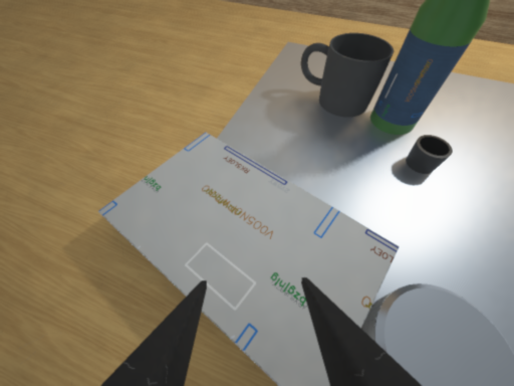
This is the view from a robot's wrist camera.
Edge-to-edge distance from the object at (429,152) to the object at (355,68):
3.2 inches
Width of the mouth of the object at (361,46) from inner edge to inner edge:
2.8 inches
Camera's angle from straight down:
35 degrees
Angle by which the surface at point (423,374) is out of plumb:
90 degrees
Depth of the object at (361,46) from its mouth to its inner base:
2.8 inches
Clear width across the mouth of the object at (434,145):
1.2 inches
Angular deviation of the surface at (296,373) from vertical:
90 degrees
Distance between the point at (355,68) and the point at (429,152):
5.1 inches
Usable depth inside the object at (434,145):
1.0 inches
